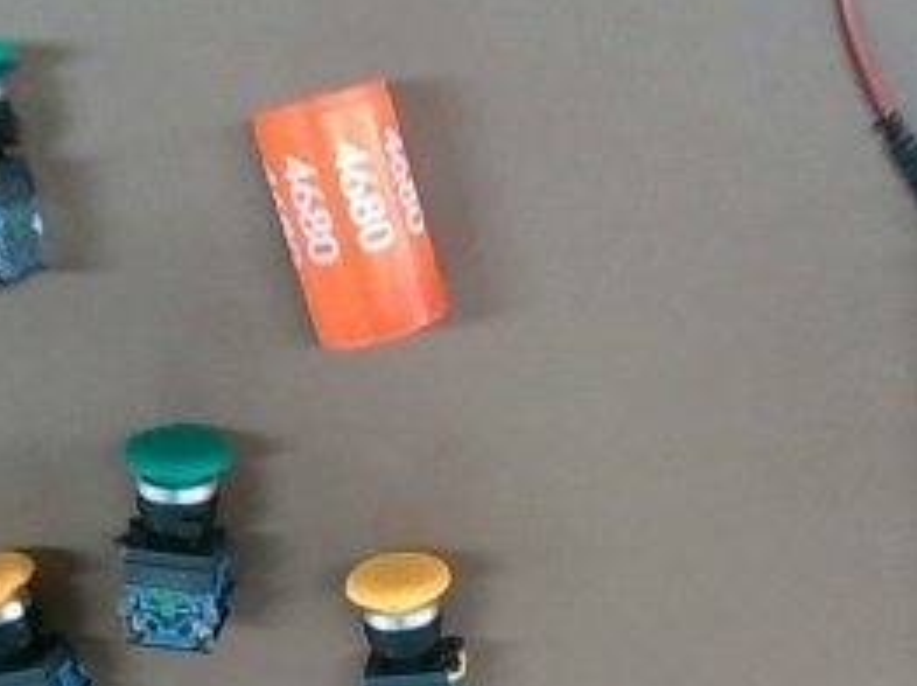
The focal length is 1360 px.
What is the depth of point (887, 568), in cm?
52.2
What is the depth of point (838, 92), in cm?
46.3
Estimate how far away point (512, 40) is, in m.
0.46
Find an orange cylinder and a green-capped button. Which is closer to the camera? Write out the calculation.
Orange cylinder: at (341, 173), depth ≈ 43.1 cm
Green-capped button: at (176, 460), depth ≈ 48.0 cm
Compare the depths: 43.1 < 48.0
Closer to the camera: orange cylinder
